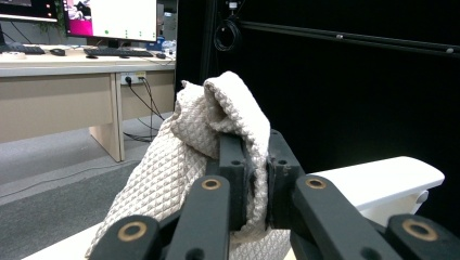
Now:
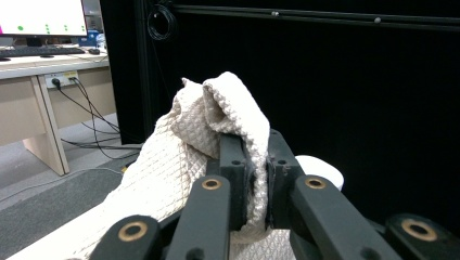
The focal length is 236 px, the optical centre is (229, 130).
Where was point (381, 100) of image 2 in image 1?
[443, 129]
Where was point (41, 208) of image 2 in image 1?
[101, 188]
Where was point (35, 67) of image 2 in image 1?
[115, 66]
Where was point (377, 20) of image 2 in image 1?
[449, 50]
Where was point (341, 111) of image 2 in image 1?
[397, 135]
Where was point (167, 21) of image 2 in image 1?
[233, 35]
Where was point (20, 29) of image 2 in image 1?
[106, 33]
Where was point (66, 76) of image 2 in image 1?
[137, 75]
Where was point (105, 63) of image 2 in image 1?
[170, 67]
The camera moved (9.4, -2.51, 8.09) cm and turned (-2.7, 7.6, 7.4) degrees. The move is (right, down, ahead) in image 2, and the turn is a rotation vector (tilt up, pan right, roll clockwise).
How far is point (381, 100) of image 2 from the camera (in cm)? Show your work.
Match in image 1: (443, 129)
Lens distortion: small
With the camera's turn undone = (443, 129) rotated by (2.7, -7.6, -7.4) degrees = (390, 96)
Disparity in x = 390 - 381 = 9 px, too small to triangulate
Depth by eye ≈ 87.6 cm
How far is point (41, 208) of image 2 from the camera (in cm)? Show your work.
Match in image 1: (101, 188)
Lens distortion: small
With the camera's turn undone = (101, 188) rotated by (2.7, -7.6, -7.4) degrees = (68, 200)
Disparity in x = 68 - 41 = 27 px
Pixels from centre = 68 - 229 = -161 px
Depth = (focal length * move right - pixels from centre * move ahead) / disparity = (236 * 9.4 - (-161) * 8.09) / 27 = (2218.4 - (-1302.49)) / 27 = 3520.89 / 27 = 130.4 cm
